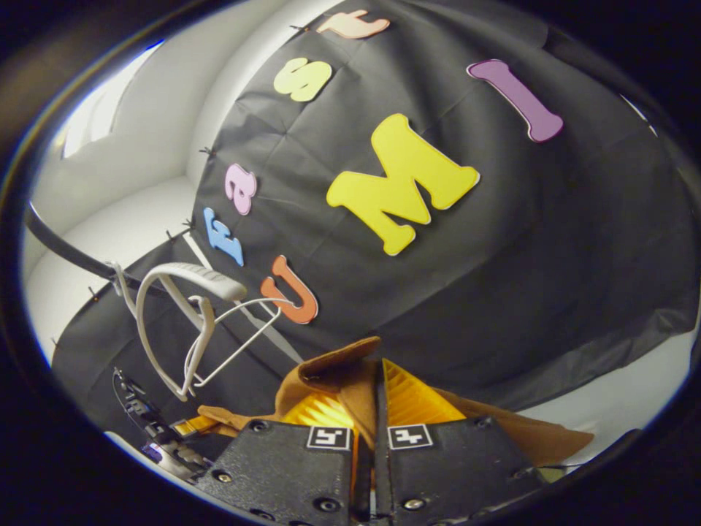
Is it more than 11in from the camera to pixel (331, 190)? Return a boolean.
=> True
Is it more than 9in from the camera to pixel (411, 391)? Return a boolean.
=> False
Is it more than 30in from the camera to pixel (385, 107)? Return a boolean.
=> False
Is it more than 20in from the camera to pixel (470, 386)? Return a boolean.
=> True
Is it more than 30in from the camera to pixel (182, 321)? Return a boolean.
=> True
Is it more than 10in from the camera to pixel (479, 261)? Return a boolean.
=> True
